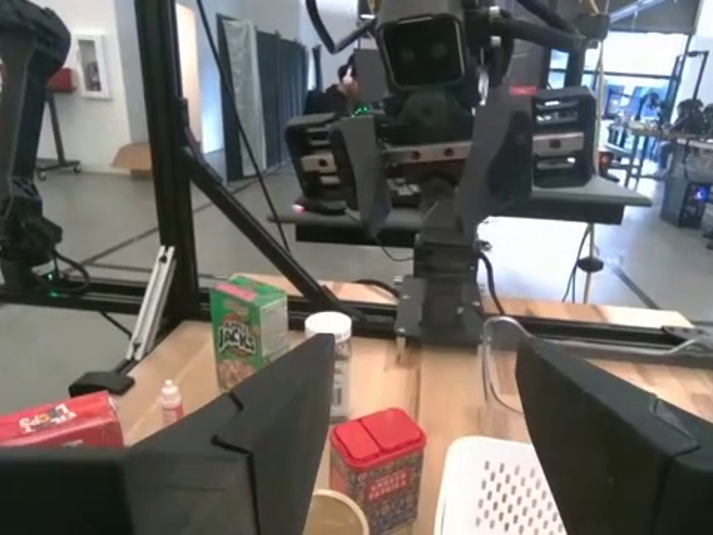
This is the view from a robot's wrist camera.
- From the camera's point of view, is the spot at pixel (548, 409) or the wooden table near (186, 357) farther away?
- the wooden table near (186, 357)
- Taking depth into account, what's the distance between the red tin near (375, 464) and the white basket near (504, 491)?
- 0.10m
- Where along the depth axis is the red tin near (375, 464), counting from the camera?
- 0.34m
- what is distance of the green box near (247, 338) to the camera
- 0.50m
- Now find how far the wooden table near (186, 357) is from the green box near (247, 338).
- 0.15m
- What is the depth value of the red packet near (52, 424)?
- 0.31m
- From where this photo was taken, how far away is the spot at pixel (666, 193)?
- 4.57m
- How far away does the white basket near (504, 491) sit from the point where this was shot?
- 0.35m
